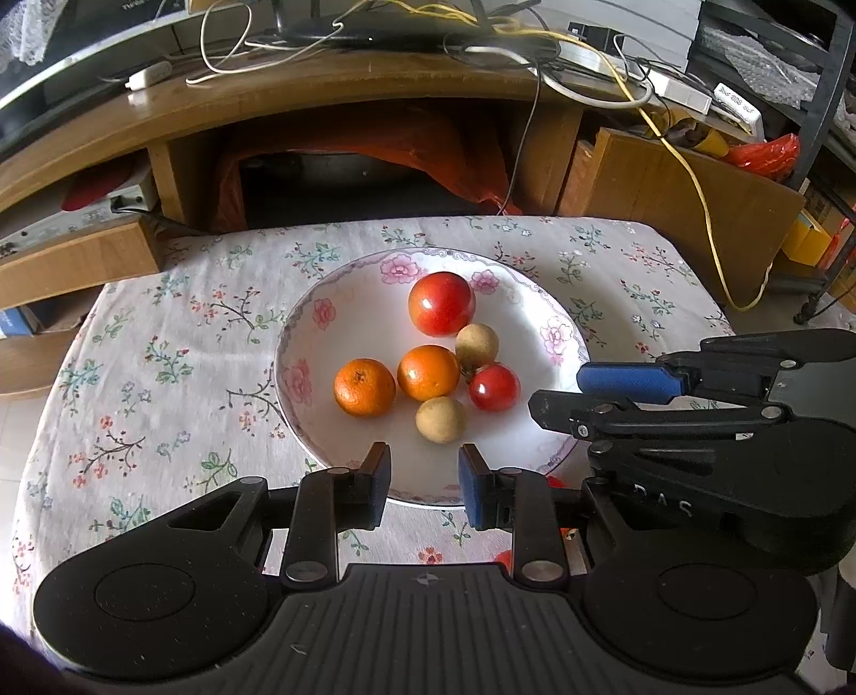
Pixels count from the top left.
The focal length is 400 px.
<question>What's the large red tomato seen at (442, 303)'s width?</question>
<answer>4.3 centimeters</answer>
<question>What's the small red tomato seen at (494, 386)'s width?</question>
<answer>3.0 centimeters</answer>
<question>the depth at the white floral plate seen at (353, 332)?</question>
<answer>26.0 centimeters</answer>
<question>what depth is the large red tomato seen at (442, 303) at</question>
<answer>24.3 centimeters</answer>
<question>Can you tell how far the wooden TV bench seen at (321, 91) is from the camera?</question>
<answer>25.3 centimeters</answer>
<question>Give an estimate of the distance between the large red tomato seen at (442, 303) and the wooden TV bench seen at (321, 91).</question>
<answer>19.7 centimeters</answer>
